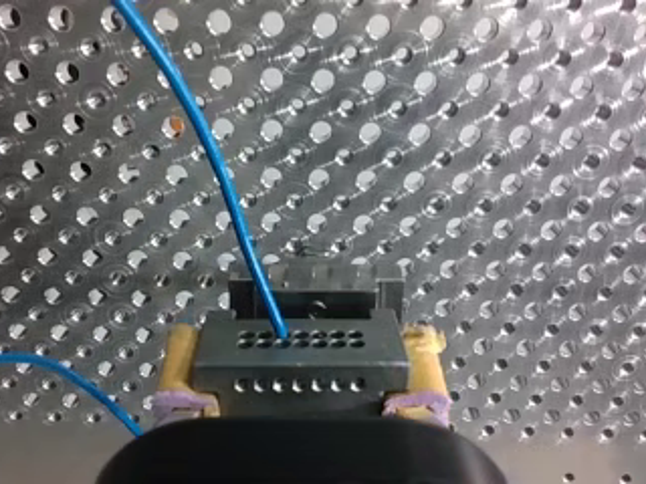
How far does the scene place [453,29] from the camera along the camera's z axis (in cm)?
23.5

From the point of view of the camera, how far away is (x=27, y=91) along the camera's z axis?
0.241 meters

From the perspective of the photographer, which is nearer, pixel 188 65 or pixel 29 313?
pixel 188 65

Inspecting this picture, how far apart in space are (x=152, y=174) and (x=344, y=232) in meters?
0.086

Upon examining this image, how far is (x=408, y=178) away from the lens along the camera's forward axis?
260 mm

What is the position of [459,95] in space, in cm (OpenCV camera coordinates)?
(5.3, -5.7, 24.4)

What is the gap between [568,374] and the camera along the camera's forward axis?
297 millimetres

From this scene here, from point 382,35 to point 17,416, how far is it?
25.8 centimetres

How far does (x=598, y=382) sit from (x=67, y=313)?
257mm

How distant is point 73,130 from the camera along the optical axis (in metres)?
0.249

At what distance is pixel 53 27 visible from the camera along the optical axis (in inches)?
9.11

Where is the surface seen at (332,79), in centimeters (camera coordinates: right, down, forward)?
(0.3, -6.4, 24.1)

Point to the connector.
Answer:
[299,353]

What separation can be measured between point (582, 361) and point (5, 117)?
0.917 feet

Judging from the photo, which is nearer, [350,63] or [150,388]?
[350,63]

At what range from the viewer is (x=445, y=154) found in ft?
0.838

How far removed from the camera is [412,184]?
0.261m

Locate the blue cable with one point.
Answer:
(219, 172)

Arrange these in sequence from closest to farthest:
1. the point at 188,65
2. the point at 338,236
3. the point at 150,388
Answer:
the point at 188,65, the point at 338,236, the point at 150,388
